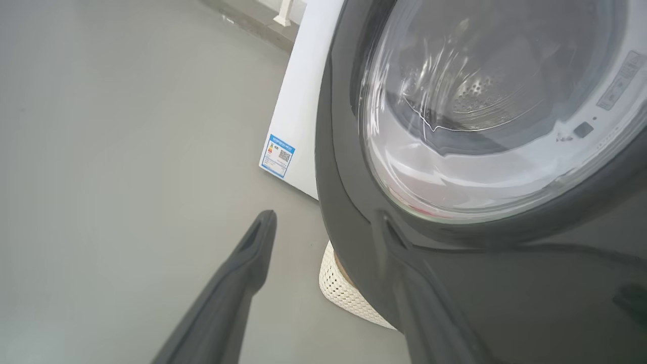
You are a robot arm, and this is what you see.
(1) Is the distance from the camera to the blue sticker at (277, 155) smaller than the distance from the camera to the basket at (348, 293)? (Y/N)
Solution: N.
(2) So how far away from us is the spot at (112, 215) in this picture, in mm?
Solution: 483 mm or so.
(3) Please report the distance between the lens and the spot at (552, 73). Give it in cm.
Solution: It's 37.7 cm away.
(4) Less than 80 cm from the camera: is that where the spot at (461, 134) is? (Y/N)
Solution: Y.
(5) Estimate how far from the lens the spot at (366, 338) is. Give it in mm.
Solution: About 507 mm from the camera.
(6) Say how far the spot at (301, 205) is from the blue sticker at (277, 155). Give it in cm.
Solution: I get 15.0 cm.
